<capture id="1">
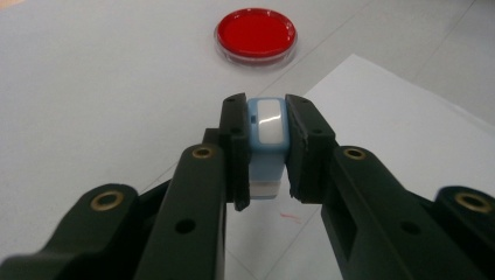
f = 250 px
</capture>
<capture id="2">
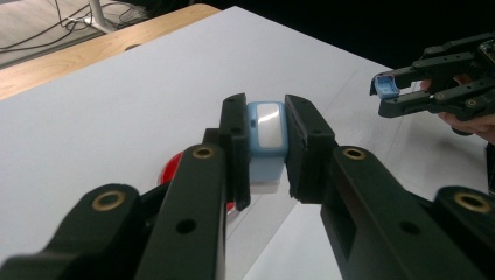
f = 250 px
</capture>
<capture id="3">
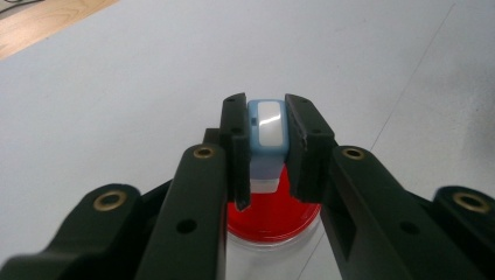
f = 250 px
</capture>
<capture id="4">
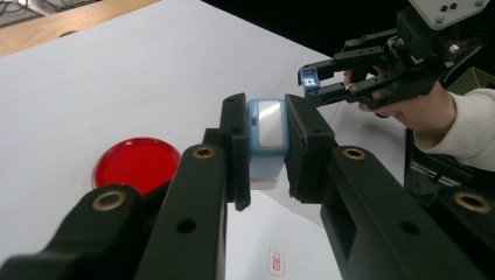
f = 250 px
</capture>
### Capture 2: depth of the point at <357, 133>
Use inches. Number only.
12.7

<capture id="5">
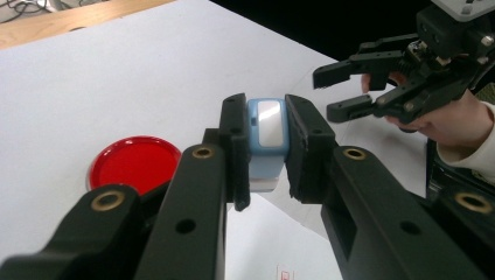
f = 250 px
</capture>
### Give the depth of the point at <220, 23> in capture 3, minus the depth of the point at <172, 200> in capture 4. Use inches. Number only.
7.8

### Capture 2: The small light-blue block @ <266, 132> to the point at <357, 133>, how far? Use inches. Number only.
10.1

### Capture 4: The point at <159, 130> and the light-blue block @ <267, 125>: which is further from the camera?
point at <159, 130>

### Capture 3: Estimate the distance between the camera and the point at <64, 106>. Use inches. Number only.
7.7

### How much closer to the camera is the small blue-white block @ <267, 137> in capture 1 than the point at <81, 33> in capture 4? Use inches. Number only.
10.3

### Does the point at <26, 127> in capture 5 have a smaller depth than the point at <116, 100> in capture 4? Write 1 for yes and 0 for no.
1

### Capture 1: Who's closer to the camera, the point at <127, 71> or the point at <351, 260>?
point at <351, 260>

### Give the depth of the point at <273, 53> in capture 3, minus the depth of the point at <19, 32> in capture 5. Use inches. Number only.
-4.1

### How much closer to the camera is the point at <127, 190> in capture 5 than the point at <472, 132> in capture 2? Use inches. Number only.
8.5

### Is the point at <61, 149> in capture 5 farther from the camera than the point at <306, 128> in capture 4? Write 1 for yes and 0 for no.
1

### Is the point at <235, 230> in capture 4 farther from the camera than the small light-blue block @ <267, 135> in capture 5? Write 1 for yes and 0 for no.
1

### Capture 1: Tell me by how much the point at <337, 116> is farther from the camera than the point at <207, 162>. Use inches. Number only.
5.1

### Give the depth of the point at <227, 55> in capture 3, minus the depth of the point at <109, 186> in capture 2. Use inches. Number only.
6.7

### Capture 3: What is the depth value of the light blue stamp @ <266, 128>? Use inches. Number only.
4.1

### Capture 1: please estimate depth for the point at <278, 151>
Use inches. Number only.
4.0

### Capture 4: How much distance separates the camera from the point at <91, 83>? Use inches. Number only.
12.1

